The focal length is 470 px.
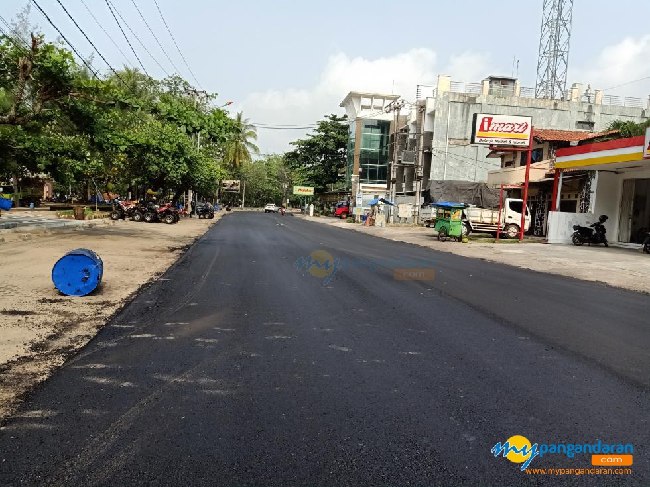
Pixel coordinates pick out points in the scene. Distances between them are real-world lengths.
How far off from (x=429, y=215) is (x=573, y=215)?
1764cm

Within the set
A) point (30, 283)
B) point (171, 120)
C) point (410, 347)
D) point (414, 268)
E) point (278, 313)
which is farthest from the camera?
point (171, 120)

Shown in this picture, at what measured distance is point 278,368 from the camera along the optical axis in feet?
14.8

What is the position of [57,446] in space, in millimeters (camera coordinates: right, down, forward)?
(-1707, 1294, 3016)

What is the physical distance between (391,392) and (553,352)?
7.78 feet

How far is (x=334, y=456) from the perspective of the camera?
2967 mm

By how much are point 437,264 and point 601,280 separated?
4037mm

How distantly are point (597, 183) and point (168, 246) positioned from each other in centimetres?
1888

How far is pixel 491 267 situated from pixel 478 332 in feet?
26.0

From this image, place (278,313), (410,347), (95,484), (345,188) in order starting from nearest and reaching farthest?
(95,484)
(410,347)
(278,313)
(345,188)

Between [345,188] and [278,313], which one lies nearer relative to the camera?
[278,313]

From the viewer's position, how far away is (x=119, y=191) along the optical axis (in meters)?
49.8

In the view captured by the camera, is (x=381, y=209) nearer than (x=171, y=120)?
No

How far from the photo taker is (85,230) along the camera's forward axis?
67.8 ft

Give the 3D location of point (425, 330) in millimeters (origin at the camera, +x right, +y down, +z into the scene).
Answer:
(1287, 1122, 6059)

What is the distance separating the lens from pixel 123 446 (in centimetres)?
304

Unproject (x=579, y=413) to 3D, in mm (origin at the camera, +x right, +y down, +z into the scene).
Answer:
(1988, 1327, 3695)

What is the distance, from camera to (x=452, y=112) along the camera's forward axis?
38.6 meters

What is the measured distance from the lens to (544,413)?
368cm

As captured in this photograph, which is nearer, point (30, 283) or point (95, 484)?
point (95, 484)

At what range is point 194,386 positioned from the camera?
4.04 m

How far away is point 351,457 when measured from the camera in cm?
296

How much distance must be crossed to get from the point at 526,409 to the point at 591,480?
0.92 metres
